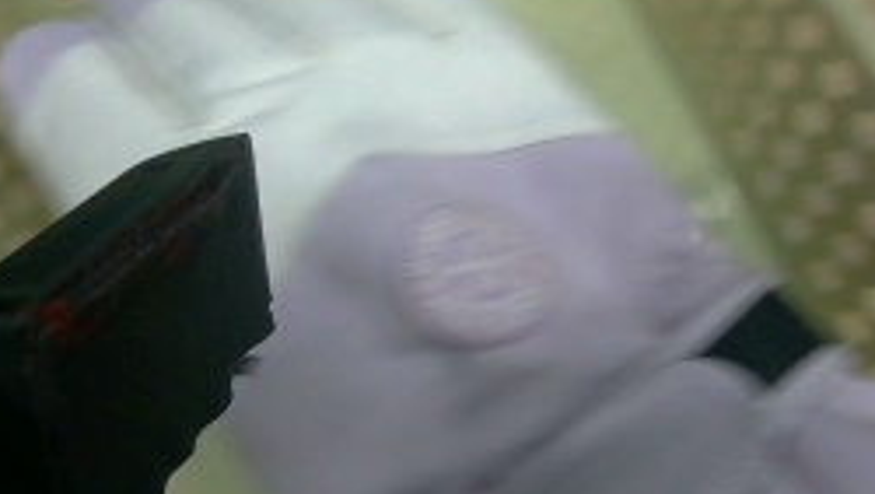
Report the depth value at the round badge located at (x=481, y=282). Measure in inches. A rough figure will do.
5
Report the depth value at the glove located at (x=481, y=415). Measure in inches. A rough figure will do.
5
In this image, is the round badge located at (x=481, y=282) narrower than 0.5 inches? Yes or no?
No
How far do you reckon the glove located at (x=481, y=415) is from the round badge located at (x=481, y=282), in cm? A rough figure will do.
2
